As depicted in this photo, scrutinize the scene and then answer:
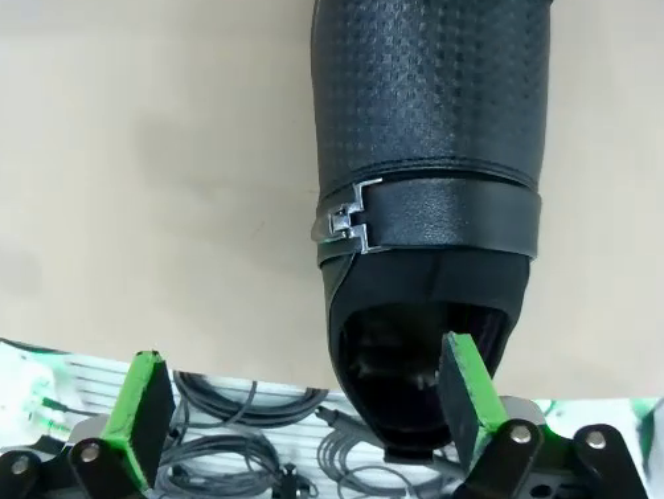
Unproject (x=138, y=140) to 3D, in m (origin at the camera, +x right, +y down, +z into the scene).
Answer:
(-0.095, -0.054, 0.219)

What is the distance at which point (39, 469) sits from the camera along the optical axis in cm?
8.2

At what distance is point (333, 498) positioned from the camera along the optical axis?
27.90 inches

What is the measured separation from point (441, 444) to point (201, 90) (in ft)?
0.626

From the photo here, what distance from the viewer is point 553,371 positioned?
1.035 feet

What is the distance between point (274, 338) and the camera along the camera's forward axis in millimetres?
299

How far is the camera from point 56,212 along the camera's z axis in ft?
0.804

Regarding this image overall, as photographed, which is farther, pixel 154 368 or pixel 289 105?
pixel 289 105

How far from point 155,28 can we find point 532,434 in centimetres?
20.5

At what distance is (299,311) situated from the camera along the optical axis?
28.5 centimetres

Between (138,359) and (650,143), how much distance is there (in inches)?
9.97

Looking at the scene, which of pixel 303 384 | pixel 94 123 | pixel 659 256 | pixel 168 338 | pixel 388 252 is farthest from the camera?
pixel 303 384

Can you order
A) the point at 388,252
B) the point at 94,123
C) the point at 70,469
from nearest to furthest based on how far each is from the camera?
the point at 70,469 < the point at 388,252 < the point at 94,123

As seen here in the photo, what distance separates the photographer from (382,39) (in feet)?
0.473

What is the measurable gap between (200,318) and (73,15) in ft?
0.627

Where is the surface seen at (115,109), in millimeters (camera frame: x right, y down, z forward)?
(-104, -68, 209)

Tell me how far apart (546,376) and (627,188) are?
15.4cm

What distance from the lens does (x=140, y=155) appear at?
0.224m

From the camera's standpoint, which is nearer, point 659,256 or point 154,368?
point 154,368

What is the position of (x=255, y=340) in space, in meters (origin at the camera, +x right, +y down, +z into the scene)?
(-0.048, 0.058, 0.301)

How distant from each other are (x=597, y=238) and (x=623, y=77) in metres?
0.094

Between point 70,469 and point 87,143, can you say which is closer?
point 70,469

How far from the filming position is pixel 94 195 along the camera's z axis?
238 mm
